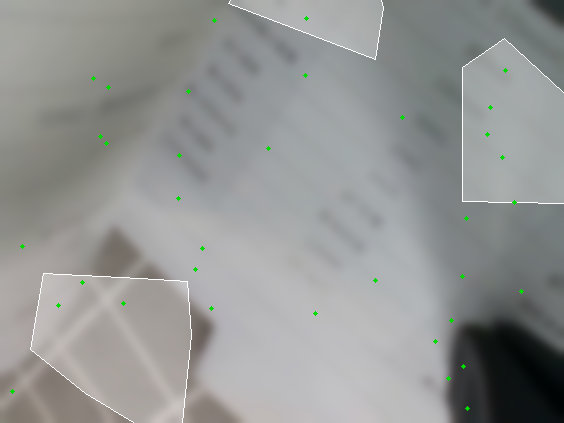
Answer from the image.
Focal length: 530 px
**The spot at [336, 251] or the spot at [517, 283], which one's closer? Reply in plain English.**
That would be the spot at [517, 283].

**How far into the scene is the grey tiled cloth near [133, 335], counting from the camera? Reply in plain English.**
Approximately 20.7 cm.

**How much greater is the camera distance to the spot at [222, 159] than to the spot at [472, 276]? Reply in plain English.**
Depth difference is 2.5 cm.

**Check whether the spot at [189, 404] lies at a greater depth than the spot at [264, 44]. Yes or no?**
Yes.

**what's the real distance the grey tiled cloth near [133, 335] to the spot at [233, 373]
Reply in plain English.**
Looks like 5.1 cm.

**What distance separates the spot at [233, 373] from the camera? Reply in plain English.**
It's about 17.6 cm away.

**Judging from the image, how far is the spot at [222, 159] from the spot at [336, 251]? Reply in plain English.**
Somewhere around 4.1 cm.

